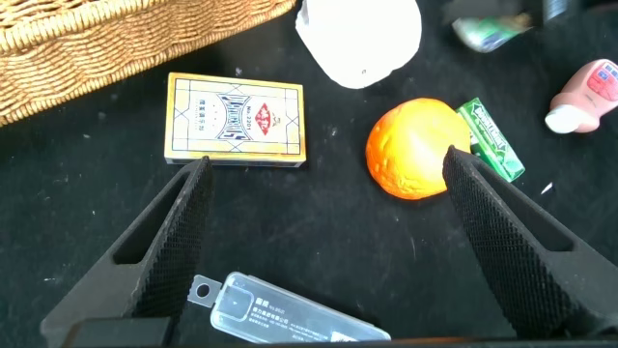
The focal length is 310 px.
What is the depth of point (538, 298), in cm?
7.3
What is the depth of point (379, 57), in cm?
24.3
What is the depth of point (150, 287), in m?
0.069
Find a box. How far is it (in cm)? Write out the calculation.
Position in the image: (235, 117)
Edge pixels: (166, 117), (303, 122)
Size in the image = √((303 − 166)² + (122 − 117)²) = 137 px
Physical size ≈ 9.4 cm
Distance from the camera = focal length × physical size ÷ size in the image = 310 × 9.4 ÷ 137 = 21.3 cm
